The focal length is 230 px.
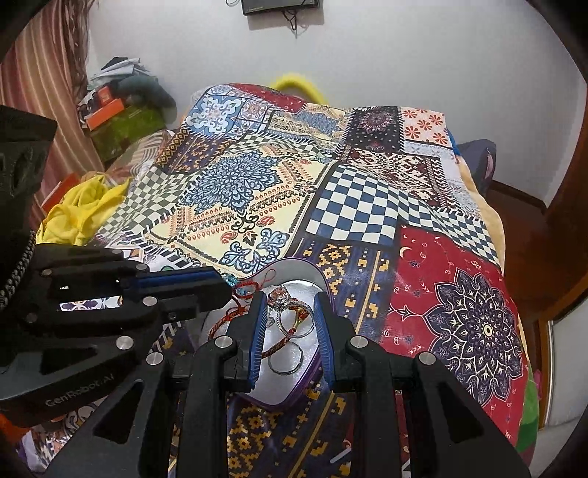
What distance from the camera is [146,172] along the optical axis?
40.6 cm

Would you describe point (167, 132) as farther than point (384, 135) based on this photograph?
Yes

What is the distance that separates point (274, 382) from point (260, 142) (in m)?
0.45

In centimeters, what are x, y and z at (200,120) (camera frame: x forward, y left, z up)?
(47.1, 21.3, 30.0)

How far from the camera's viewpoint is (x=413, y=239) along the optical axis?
0.19m

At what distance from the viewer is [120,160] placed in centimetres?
88.2

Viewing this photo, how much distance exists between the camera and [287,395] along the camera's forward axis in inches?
3.96

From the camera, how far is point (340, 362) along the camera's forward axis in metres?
0.07

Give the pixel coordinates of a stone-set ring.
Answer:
(294,313)

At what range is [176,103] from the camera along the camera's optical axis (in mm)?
1291

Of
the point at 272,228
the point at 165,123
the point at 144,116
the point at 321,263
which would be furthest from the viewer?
the point at 165,123

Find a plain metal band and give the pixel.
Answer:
[286,359]

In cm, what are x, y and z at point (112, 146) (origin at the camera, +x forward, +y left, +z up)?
(112.1, 120.5, 66.8)

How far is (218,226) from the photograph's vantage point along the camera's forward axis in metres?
0.23

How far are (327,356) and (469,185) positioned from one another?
48.9 centimetres

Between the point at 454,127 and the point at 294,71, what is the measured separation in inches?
38.07

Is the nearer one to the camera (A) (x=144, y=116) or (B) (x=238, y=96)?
(B) (x=238, y=96)

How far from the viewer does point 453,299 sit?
139mm

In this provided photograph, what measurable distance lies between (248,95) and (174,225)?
0.44m
